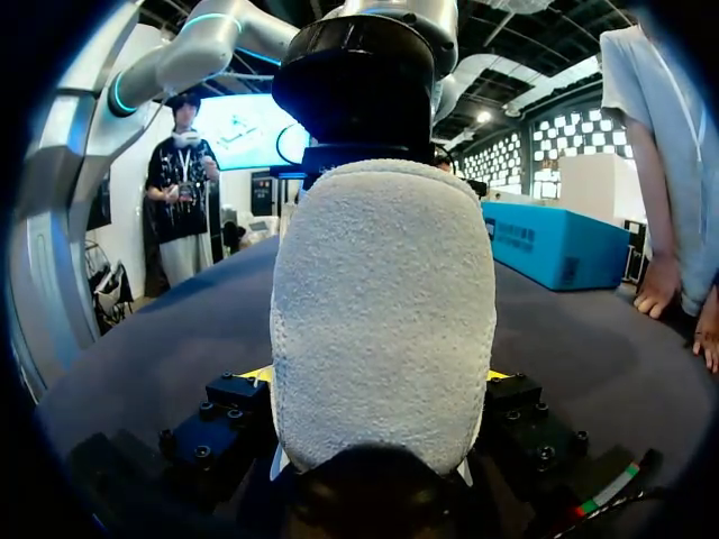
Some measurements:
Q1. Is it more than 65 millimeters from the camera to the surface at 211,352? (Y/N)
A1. Y.

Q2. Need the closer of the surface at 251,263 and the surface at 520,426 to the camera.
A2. The surface at 520,426.

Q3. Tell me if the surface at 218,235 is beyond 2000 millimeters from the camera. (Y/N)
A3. Y.

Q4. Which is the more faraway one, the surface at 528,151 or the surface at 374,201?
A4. The surface at 528,151.

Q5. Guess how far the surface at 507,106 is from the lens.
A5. ~4162 millimeters.

